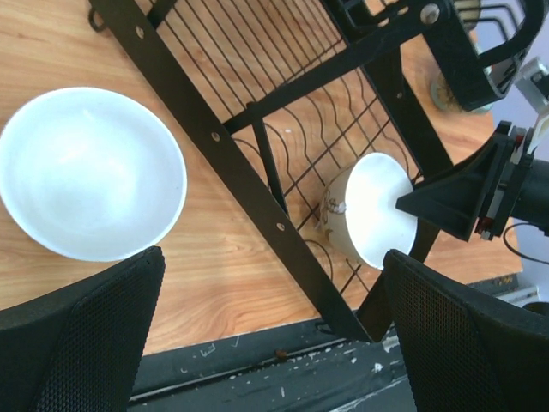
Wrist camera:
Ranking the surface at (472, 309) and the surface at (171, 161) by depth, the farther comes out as the surface at (171, 161).
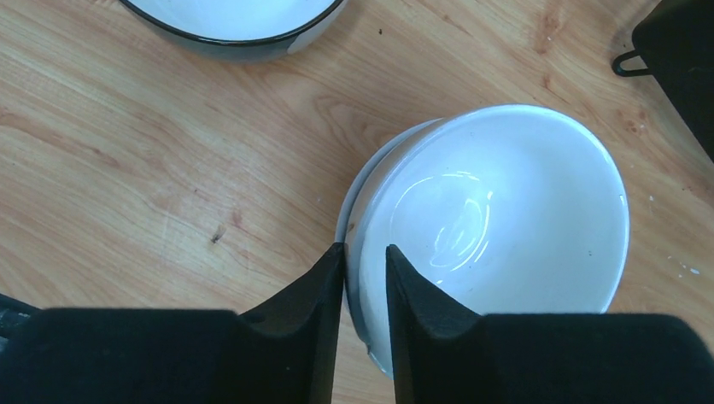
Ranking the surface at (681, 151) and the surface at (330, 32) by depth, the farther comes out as the surface at (681, 151).
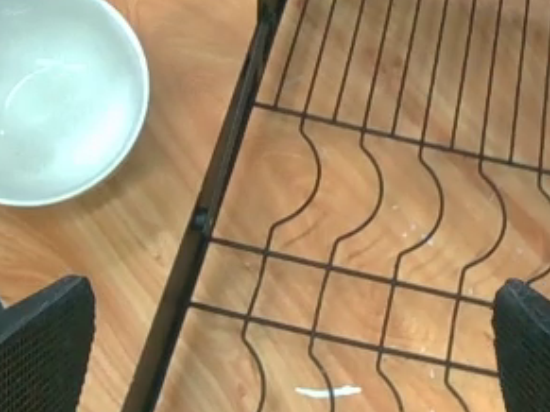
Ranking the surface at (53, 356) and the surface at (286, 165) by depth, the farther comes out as the surface at (286, 165).
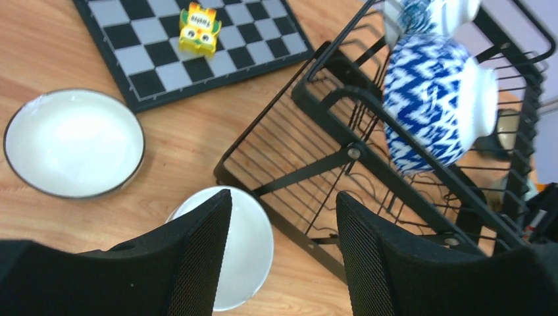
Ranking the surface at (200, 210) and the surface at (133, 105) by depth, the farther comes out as the surface at (133, 105).
